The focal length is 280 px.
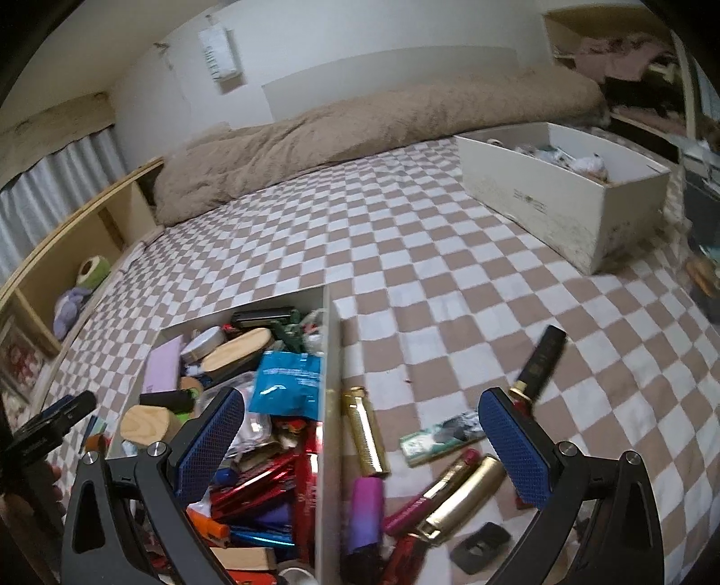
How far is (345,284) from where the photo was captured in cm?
35.4

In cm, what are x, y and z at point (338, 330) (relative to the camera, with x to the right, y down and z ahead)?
(-2.5, 2.1, 28.1)

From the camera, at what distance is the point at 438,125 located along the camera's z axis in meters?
0.720

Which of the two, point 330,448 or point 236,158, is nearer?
point 330,448

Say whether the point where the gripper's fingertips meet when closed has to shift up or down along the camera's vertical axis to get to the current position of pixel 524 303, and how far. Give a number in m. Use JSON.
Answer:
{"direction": "up", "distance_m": 0.043}

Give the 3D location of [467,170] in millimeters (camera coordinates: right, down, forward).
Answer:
(184, -244, 421)

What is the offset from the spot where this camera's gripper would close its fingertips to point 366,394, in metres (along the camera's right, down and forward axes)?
(0.002, 0.036, 0.100)

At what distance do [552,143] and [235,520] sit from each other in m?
0.769

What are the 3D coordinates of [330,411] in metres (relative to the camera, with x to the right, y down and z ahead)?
(-0.024, 0.074, 0.191)

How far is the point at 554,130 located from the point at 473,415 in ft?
1.954

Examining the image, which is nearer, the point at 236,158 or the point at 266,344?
the point at 266,344

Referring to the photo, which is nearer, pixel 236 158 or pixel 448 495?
pixel 448 495

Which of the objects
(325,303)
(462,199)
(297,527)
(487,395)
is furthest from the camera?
(462,199)

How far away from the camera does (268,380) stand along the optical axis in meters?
0.209

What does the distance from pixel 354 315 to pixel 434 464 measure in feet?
0.584

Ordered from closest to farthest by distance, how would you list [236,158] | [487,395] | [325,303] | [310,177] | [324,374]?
[487,395], [324,374], [325,303], [310,177], [236,158]

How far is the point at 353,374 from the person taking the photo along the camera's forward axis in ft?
0.820

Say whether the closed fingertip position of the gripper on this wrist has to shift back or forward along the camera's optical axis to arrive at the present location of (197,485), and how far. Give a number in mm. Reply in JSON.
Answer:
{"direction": "back", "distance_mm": 68}

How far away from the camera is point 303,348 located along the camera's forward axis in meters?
0.253

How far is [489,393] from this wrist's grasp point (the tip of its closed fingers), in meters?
0.058

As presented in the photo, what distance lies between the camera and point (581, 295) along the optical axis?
23.1 cm

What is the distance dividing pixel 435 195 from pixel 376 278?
25.3 centimetres

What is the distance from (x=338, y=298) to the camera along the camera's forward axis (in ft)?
1.103

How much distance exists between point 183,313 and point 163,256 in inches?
16.47

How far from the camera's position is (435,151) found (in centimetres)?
68.6

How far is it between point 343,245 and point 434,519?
0.385m

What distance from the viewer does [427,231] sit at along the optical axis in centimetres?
40.0
